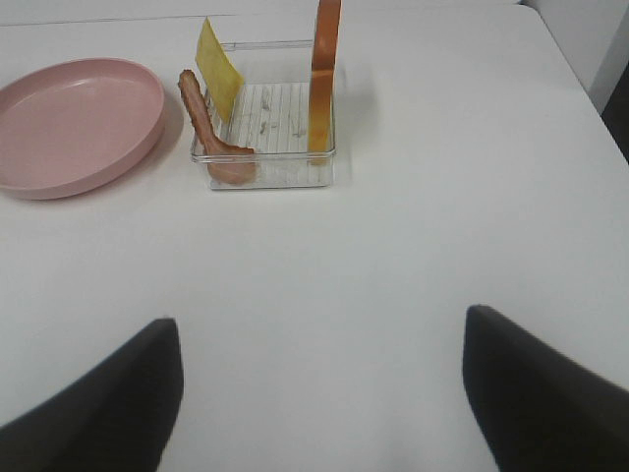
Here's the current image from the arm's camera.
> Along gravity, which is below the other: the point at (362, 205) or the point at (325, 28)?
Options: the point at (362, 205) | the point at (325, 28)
the point at (362, 205)
